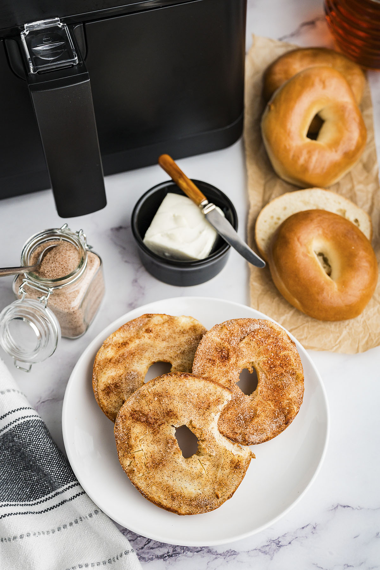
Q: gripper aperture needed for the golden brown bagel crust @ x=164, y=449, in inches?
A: 4.5 in
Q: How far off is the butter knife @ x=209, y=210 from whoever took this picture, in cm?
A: 73.1 cm
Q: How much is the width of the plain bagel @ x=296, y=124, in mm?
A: 103 mm
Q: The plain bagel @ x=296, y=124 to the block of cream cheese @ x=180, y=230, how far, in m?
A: 0.162 m
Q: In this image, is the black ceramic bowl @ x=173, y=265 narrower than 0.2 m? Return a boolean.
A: True
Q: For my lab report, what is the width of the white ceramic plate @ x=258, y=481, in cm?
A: 21.7 cm
